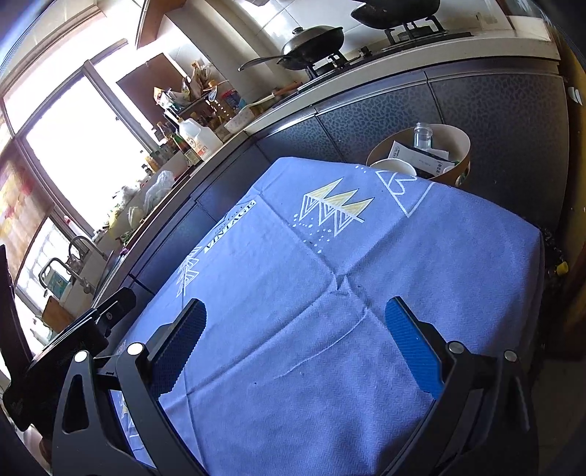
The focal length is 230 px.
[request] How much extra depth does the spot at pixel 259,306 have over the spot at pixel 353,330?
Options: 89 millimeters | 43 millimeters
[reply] 89 millimeters
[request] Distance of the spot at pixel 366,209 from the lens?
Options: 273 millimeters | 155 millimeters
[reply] 273 millimeters
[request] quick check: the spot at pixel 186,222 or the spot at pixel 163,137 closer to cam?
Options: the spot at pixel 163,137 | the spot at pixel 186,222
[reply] the spot at pixel 186,222
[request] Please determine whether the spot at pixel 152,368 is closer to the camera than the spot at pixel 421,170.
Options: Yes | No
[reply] Yes
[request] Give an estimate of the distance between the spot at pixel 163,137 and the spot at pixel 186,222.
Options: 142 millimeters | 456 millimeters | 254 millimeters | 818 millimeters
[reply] 818 millimeters
